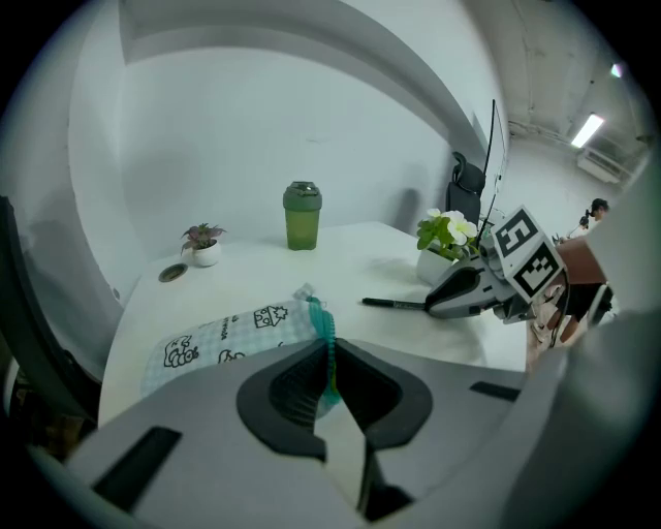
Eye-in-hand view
The distance between the lens and point column 239, row 294 is 23.0cm.
The distance between the lens and point column 276, row 203 is 48.3cm.
The distance between the lens and point column 298, row 149 is 43.2cm.
The distance between the lens and point column 470, row 259 is 20.0cm.
The distance between the lens and point column 401, row 345 is 17.6cm.
The distance between the lens and point column 319, row 179 is 52.1cm.
The distance between the camera and point column 358, row 318 comes out to 21.2cm.
